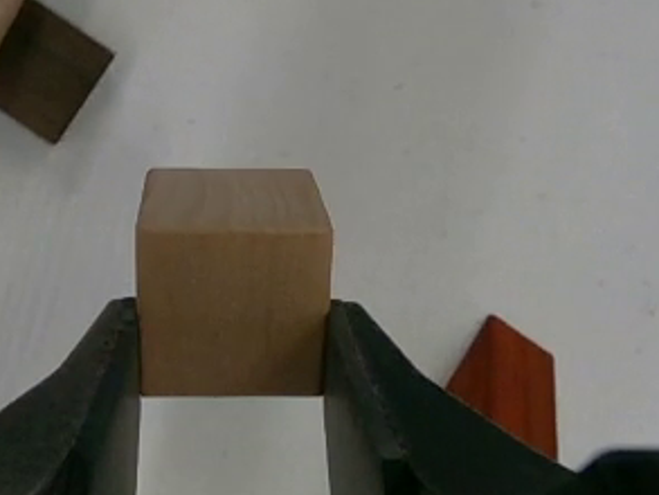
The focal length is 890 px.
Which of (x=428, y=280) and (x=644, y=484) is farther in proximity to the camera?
(x=428, y=280)

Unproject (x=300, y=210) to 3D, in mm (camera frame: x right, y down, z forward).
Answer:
(-5, -6, 144)

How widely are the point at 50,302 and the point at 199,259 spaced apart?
0.135 metres

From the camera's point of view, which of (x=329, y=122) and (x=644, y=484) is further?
(x=329, y=122)

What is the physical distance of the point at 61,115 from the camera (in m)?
0.227

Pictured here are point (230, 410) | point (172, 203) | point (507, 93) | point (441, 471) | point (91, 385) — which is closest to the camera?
point (441, 471)

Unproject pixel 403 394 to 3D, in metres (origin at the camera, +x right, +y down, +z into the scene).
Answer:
(0.008, 0.016, 0.102)

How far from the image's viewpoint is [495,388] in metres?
0.281

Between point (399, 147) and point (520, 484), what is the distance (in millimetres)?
214

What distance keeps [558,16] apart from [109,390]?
0.240 metres

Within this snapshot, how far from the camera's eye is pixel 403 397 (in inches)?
3.98

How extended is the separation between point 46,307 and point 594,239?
0.595 ft

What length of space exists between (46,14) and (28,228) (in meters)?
0.063

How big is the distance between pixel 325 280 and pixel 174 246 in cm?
2.4

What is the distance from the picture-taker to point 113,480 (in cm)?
8.5

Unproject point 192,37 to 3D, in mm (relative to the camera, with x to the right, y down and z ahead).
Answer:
(-41, -63, 261)

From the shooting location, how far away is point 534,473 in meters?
0.078

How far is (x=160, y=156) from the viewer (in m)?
0.261

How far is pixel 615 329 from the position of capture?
12.32 inches

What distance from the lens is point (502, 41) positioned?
0.293 meters

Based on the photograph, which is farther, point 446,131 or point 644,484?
point 446,131

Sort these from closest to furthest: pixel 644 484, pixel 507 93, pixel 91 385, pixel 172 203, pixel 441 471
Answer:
1. pixel 644 484
2. pixel 441 471
3. pixel 91 385
4. pixel 172 203
5. pixel 507 93

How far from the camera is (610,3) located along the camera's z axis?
1.002 ft
